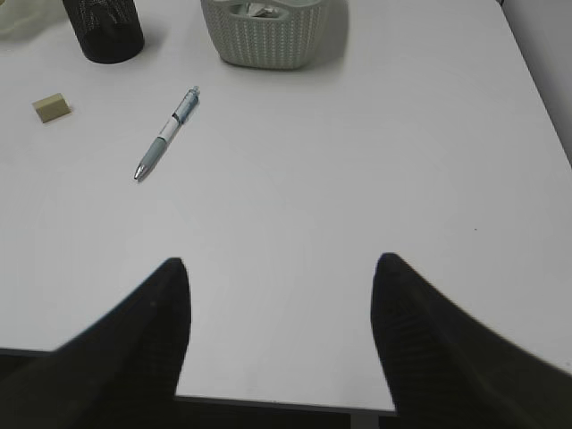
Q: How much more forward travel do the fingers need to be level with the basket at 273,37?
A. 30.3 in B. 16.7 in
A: B. 16.7 in
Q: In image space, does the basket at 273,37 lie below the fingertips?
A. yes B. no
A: B. no
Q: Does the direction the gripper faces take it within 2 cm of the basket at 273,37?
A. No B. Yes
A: A. No
